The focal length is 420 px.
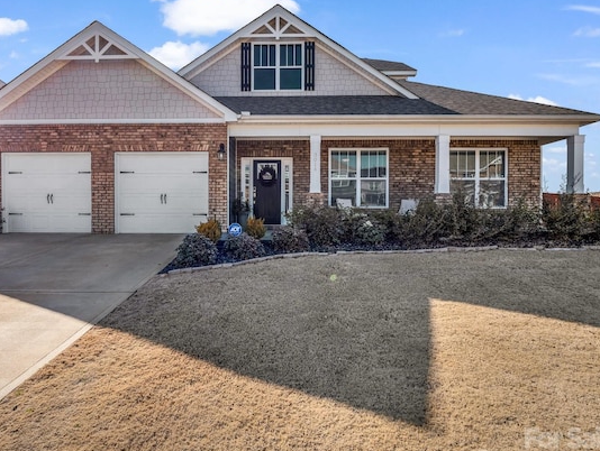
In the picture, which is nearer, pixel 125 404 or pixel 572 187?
pixel 125 404

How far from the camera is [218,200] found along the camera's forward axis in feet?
36.1

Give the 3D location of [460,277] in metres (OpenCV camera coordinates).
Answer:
(2.32, 0.76, 6.24)

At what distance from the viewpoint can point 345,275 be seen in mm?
6314

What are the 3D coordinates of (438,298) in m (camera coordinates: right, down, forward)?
(1.72, 0.91, 5.33)

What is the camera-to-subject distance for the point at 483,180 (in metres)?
13.0

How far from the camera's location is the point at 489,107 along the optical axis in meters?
12.0

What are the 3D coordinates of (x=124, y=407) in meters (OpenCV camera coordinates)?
(-1.26, 1.30, 2.95)

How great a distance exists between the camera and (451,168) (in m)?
13.1

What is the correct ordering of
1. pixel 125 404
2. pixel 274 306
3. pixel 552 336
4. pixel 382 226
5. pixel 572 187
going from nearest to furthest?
1. pixel 125 404
2. pixel 552 336
3. pixel 274 306
4. pixel 382 226
5. pixel 572 187

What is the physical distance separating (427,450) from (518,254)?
6.07m

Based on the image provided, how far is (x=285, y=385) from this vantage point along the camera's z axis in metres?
3.33

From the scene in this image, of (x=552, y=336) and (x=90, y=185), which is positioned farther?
(x=90, y=185)

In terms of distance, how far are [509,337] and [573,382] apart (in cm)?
84

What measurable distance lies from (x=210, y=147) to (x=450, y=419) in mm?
9352

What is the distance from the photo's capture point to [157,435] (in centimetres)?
266

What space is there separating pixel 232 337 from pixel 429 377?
189 cm

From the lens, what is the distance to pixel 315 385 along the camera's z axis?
10.9 feet

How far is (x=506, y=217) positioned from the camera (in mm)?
8765

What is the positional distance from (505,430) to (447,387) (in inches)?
21.2

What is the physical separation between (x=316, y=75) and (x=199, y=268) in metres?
8.57

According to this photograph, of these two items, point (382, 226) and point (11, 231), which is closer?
point (382, 226)

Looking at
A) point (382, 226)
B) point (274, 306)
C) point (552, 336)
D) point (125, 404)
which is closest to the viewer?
point (125, 404)
